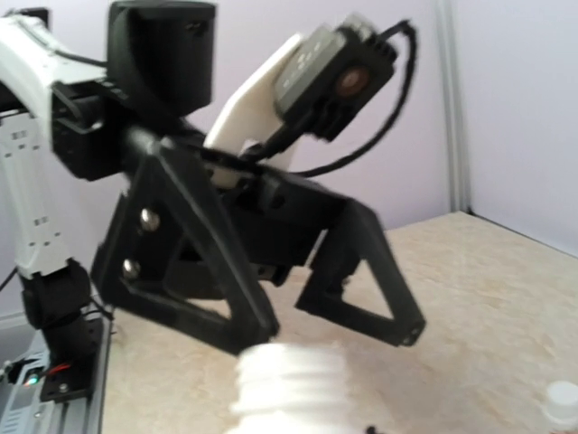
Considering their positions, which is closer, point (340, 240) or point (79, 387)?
point (340, 240)

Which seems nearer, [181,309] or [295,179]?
[181,309]

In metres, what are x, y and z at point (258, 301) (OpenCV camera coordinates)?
(-0.008, 0.025, 0.137)

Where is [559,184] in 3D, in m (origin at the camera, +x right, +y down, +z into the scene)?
(0.460, -0.054, 0.702)

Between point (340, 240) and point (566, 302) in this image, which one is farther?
point (566, 302)

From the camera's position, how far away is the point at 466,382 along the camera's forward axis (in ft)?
1.462

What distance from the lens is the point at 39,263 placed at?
20.40 inches

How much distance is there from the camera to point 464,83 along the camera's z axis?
0.885 meters

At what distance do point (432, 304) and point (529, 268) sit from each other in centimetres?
18.1

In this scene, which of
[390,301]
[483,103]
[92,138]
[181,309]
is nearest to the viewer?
[181,309]

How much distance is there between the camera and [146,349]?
60.8 centimetres

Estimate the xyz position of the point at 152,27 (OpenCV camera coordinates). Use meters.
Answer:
(-0.070, -0.101, 0.229)

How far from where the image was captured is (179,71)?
242mm

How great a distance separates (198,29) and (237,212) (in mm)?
103

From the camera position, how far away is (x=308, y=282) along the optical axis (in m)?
0.258

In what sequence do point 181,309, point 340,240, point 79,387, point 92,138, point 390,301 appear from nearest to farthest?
point 181,309 < point 390,301 < point 340,240 < point 92,138 < point 79,387

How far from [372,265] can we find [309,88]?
92 millimetres

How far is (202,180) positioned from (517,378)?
423mm

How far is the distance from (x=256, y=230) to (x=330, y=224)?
1.63 inches

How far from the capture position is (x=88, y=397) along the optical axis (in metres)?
0.515

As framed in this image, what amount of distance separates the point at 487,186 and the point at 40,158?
2.640 feet

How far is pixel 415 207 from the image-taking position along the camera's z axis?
96.7 cm

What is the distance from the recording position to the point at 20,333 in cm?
69.7
